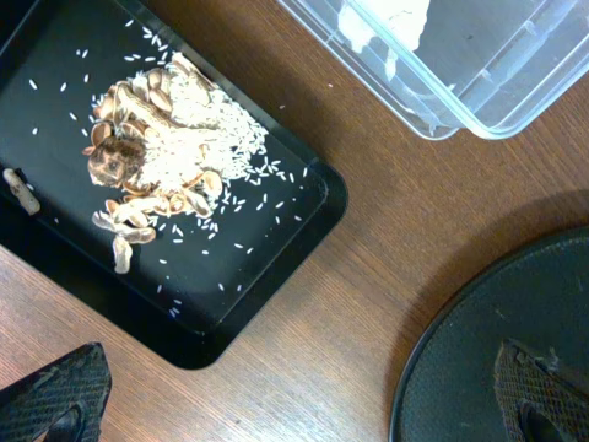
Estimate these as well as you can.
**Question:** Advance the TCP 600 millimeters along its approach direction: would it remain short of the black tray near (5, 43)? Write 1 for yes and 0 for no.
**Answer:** 0

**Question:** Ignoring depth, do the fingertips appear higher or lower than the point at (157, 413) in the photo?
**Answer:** higher

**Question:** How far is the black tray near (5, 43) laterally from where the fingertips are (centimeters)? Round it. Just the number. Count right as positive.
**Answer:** -21

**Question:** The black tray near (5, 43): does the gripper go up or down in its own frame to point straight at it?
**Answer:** up

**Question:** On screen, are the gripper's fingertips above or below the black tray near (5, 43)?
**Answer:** below

